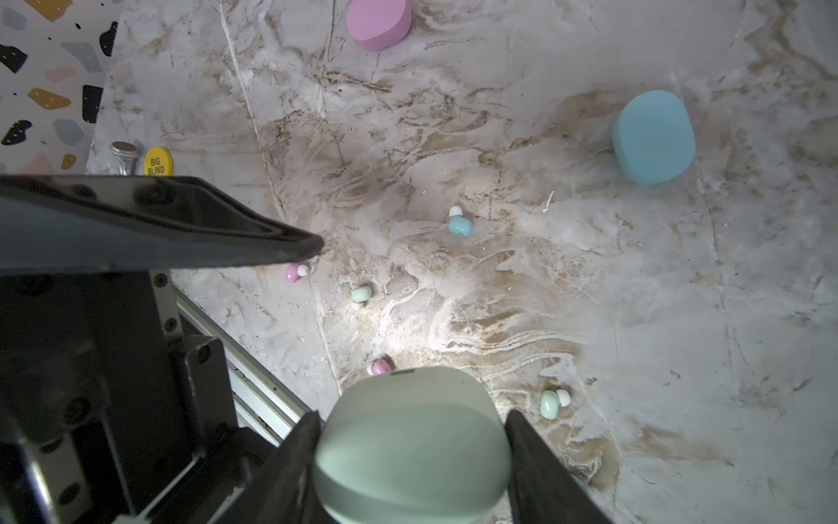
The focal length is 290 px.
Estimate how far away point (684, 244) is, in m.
0.22
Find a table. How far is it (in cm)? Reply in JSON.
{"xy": [589, 295], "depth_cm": 24.3}
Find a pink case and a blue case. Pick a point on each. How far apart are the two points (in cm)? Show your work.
Pink case: pixel (379, 21), depth: about 26.3 cm
Blue case: pixel (654, 135), depth: about 20.4 cm
Offset across the image: about 23.1 cm
Depth offset = 26.3 - 20.4 = 5.9 cm
Total distance = sqrt(offset across the image^2 + depth offset^2) = sqrt(23.1^2 + 5.9^2) = 23.8 cm
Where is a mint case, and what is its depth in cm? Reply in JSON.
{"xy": [410, 458], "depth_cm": 8.2}
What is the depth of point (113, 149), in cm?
39.3
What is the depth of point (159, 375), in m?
0.12
